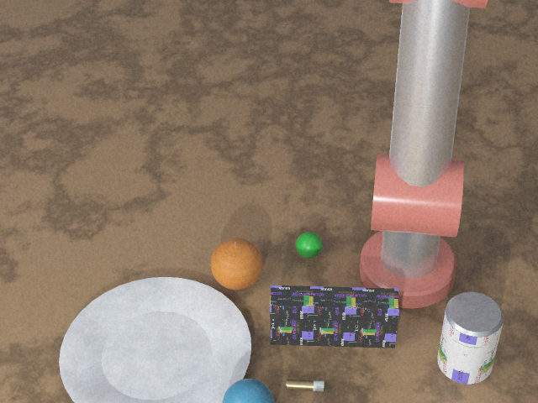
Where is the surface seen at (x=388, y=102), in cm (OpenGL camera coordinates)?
(21.6, 18.0, -170.8)

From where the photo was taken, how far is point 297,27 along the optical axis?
6.195 ft

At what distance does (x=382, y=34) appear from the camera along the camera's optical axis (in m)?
1.863

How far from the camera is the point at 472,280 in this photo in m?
1.395

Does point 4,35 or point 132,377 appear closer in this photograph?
point 132,377

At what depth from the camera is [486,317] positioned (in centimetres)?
120.4

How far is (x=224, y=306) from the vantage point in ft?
4.434

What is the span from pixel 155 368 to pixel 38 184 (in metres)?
0.442

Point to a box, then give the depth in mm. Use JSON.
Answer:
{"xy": [334, 316], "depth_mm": 1268}

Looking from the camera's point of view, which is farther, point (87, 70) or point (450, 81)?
point (87, 70)

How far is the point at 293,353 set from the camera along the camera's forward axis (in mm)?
1305

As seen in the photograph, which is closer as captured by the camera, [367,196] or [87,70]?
[367,196]

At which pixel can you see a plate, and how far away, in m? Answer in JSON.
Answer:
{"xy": [155, 345], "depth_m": 1.316}

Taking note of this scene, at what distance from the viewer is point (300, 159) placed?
1598 mm

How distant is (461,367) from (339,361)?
0.165m

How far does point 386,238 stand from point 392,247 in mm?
16

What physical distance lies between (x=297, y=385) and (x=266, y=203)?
14.35 inches

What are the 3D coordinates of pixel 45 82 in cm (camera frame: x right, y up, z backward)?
(-41.8, 22.3, -177.1)

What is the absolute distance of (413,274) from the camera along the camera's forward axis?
134.9 cm
